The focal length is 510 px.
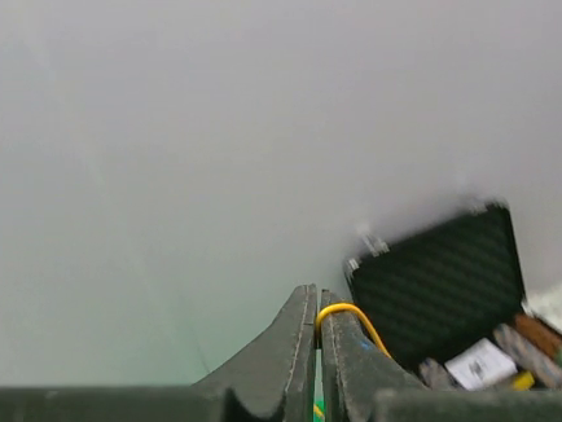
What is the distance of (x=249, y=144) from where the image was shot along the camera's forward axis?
0.679 metres

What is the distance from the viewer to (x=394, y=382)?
0.078 meters

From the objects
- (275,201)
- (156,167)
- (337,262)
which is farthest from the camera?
(337,262)

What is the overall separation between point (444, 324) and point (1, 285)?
653 millimetres

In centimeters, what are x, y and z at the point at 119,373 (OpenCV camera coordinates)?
(-23.0, 23.3, 73.5)

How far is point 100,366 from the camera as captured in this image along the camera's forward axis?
28.41 inches

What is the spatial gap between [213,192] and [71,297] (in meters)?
0.227

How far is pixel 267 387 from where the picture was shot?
76 millimetres

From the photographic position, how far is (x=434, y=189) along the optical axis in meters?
0.800

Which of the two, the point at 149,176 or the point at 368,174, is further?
the point at 368,174

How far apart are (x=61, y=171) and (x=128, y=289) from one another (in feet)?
0.584

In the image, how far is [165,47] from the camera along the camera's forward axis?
1.980ft

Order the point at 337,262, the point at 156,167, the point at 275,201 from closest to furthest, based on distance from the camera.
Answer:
1. the point at 156,167
2. the point at 275,201
3. the point at 337,262

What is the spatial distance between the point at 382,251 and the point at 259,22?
369mm

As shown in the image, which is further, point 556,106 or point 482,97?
point 556,106

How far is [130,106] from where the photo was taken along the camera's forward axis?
2.024 feet

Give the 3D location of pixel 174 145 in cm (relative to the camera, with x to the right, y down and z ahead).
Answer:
(-13.1, -8.0, 65.0)

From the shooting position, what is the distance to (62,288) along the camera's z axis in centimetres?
66.7

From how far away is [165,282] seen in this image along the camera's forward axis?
710mm

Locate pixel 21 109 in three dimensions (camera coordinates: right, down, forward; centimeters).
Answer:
(-28.2, -11.0, 58.3)

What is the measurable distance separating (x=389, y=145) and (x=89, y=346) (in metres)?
0.507

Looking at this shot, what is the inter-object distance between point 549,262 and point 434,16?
539 millimetres

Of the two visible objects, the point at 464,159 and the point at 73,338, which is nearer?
the point at 73,338
